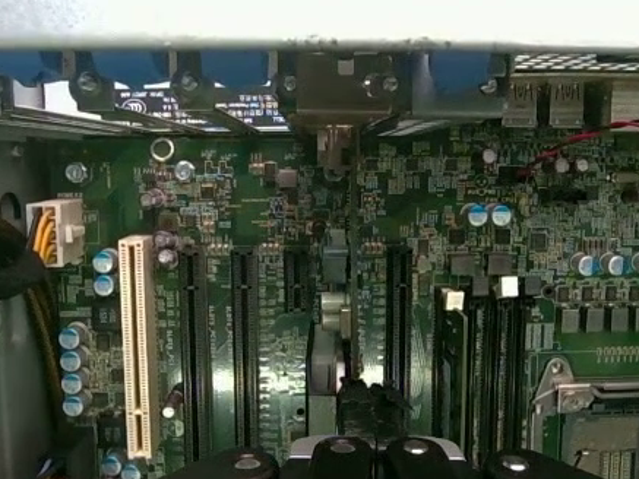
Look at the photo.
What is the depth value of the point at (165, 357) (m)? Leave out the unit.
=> 0.235
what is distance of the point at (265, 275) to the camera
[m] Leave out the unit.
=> 0.232
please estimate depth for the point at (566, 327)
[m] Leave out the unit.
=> 0.232
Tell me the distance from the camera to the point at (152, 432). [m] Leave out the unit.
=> 0.229
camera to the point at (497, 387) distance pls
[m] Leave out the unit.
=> 0.237
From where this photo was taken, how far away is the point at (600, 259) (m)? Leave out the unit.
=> 0.232
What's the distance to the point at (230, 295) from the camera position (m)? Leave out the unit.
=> 0.233
